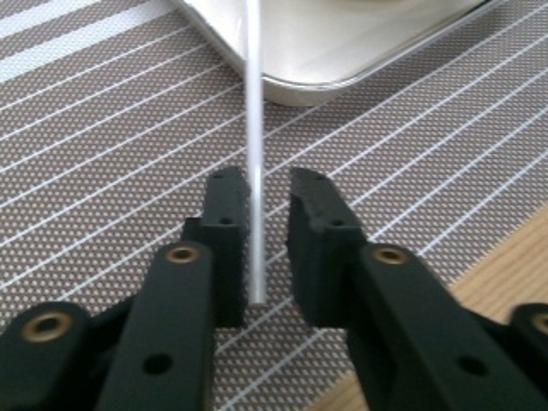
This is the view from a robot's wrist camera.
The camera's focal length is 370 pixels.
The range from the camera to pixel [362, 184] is 0.132 metres.
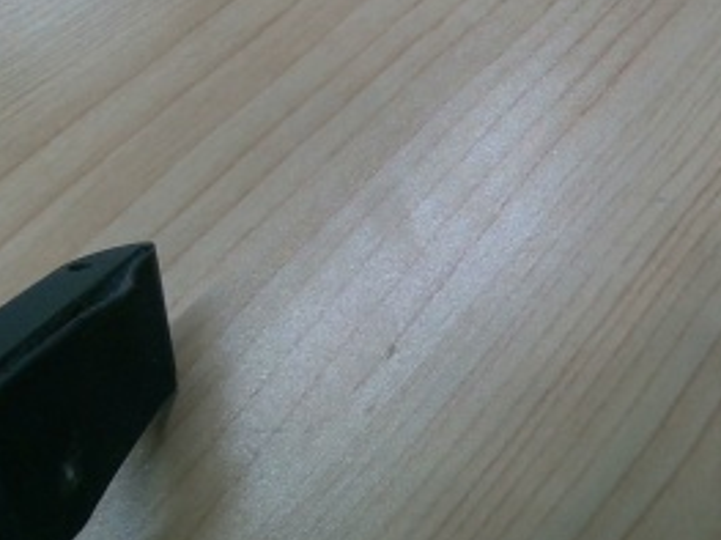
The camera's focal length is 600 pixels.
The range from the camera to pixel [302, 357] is 0.100 metres.
